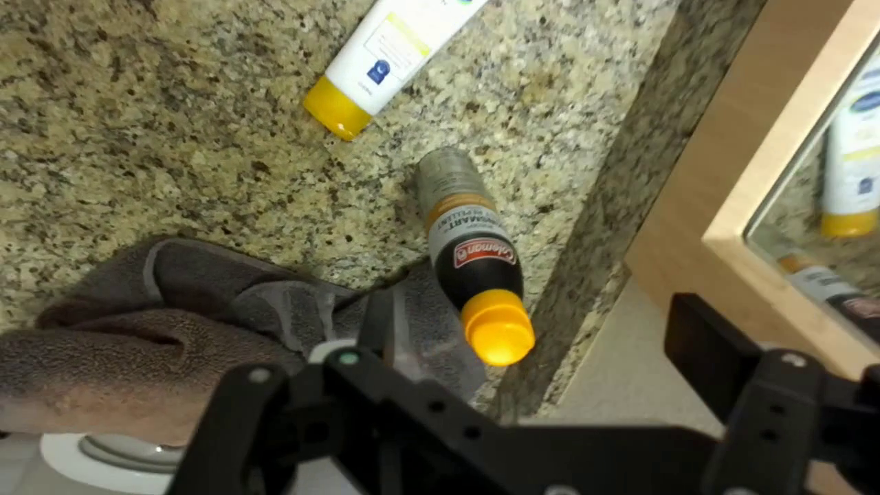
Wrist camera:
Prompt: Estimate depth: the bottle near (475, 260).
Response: Measured from the camera, the bottle near (475, 260) is 268 mm away.

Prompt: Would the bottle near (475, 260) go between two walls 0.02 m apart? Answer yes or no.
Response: no

